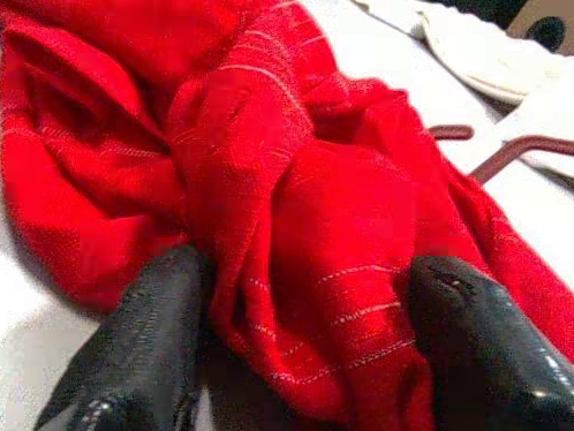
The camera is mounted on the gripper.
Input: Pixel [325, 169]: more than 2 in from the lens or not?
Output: Yes.
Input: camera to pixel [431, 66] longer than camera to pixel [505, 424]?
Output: Yes.
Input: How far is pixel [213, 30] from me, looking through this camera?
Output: 5.0 in.
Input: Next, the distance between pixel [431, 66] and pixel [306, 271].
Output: 19.7 in.
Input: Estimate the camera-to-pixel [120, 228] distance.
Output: 3.9 in.
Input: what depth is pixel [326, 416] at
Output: 3.1 in.
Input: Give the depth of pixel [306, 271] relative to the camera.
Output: 3.4 in.
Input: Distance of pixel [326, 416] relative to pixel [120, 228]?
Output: 2.2 in.
